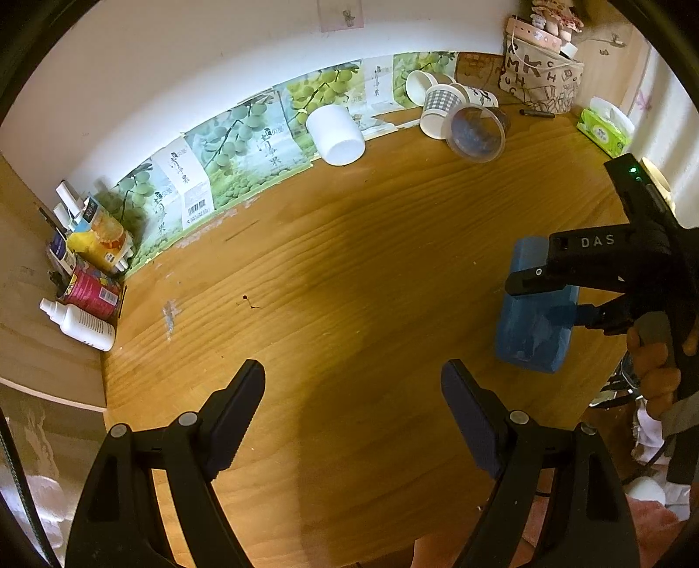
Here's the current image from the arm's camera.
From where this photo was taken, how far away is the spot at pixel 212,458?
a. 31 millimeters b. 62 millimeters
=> b.
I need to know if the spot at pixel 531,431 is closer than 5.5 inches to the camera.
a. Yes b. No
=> a.
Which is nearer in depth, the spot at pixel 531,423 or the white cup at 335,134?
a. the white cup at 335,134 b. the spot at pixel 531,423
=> b.
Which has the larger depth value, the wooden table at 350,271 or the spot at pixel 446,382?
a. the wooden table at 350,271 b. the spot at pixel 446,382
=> a.
